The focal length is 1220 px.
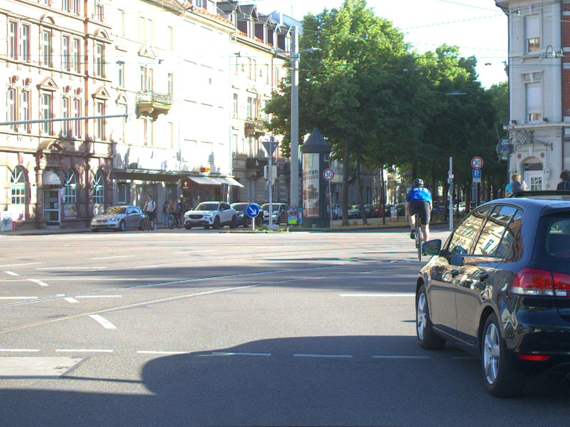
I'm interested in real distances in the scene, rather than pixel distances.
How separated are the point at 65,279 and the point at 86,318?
576 centimetres

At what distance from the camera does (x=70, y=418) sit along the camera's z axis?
7945 millimetres

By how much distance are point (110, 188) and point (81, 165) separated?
423cm

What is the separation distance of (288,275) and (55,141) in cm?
4934

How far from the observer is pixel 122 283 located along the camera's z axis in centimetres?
1880

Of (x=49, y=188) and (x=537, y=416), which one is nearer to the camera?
(x=537, y=416)

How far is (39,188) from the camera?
6720 centimetres

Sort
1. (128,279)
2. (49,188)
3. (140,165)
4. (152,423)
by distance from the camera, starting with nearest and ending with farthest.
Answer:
(152,423) < (128,279) < (49,188) < (140,165)

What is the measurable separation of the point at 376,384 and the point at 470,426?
1.68 m

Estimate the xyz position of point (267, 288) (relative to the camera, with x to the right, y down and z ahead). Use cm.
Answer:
(-26, 110, 1801)

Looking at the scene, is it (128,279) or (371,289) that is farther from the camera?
(128,279)

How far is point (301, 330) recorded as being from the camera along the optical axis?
12.9m

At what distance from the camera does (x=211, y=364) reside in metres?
10.2

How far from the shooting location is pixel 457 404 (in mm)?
8809

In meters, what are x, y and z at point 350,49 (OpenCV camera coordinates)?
(3.62, -9.08, 68.13)

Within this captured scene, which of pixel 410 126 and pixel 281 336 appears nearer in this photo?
pixel 281 336

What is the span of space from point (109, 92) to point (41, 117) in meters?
7.71

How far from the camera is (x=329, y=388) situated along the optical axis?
9210 mm

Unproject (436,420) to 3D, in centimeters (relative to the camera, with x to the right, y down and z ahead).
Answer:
(101, 138, 815)

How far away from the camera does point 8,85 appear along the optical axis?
6341cm

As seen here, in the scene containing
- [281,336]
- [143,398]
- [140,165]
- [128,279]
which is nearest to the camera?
[143,398]

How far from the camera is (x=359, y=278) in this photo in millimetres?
20163

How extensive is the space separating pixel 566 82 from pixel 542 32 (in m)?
3.00
